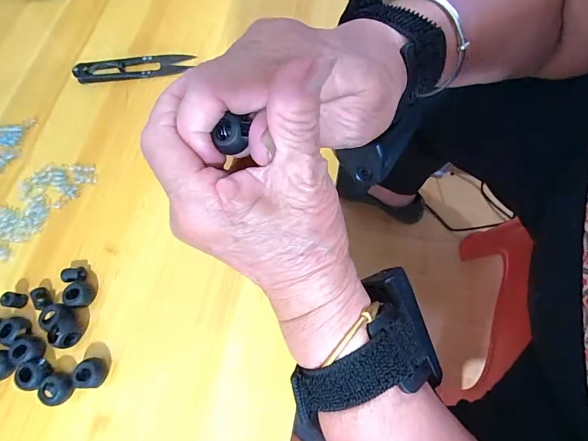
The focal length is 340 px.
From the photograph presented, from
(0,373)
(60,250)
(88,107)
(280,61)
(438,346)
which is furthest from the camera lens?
(438,346)

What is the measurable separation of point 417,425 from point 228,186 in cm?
12.8

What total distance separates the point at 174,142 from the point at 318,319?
3.73 inches

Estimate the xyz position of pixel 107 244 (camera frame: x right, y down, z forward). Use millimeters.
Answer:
(-129, 16, 235)

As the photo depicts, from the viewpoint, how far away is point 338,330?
0.15 metres

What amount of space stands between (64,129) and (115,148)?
0.05 m

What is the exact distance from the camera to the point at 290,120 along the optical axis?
0.12 meters

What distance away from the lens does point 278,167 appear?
0.442 feet

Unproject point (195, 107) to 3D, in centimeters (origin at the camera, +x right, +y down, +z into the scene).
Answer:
(-3.7, -4.3, 12.9)

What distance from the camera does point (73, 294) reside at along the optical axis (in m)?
0.21

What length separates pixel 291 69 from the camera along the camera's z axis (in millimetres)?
111

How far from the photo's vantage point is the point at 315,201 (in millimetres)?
139

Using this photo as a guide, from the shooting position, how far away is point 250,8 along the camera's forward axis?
1.038 feet

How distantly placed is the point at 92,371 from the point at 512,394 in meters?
0.34

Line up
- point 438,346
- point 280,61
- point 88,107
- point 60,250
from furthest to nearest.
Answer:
point 438,346, point 88,107, point 60,250, point 280,61

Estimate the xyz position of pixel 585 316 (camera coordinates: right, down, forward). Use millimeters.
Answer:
(153, 50, 178)

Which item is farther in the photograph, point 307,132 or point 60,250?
point 60,250

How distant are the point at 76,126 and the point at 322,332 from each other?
257mm

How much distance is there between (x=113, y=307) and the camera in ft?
0.72

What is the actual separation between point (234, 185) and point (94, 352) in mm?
156

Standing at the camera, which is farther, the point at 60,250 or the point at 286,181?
the point at 60,250

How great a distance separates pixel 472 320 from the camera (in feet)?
2.19

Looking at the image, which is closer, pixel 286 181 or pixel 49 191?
pixel 286 181
